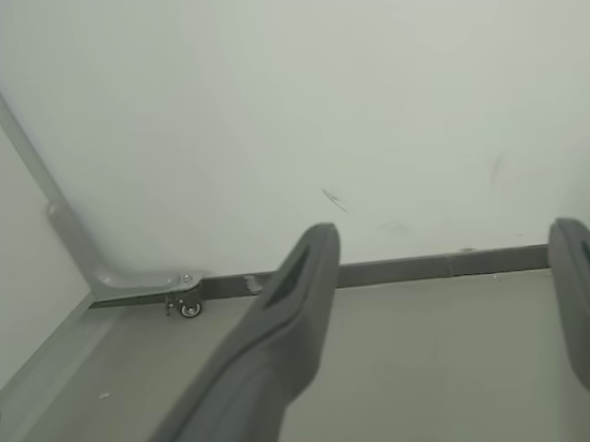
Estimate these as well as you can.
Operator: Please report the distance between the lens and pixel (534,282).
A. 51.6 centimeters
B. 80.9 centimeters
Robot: B.
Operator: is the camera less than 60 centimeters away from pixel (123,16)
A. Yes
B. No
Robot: B.
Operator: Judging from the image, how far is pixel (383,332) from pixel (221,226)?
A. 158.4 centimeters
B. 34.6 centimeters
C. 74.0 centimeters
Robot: B.
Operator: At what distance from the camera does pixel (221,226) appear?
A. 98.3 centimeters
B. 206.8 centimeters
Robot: A.
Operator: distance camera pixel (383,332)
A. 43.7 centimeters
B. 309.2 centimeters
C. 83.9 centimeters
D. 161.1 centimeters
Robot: C.
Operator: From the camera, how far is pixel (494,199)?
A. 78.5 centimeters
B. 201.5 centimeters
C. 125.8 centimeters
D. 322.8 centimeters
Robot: A.
